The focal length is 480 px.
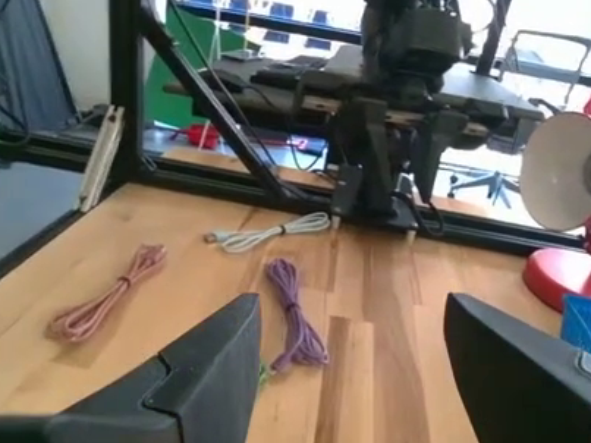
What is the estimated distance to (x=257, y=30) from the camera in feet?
11.25

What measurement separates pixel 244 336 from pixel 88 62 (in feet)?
12.15

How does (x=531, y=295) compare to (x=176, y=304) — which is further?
(x=531, y=295)

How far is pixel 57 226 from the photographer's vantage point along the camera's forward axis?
1.855 ft

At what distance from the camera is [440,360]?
0.44 m

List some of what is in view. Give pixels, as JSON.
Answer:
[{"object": "purple cable", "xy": [295, 317]}]

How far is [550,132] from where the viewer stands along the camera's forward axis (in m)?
0.51

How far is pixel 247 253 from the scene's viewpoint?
56.9 cm

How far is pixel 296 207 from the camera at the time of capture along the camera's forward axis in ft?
2.25

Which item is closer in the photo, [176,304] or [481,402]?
[481,402]

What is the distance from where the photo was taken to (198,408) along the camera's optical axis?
65mm

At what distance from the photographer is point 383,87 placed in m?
0.40

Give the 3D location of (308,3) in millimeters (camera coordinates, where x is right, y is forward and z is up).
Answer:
(97, 3351, 1531)

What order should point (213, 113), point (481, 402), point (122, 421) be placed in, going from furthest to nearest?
point (213, 113)
point (481, 402)
point (122, 421)

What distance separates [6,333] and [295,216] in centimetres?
38.3

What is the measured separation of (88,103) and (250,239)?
10.834ft

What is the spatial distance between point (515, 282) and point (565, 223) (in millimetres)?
129

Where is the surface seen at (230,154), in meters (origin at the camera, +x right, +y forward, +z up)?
(-0.112, 0.842, 0.117)
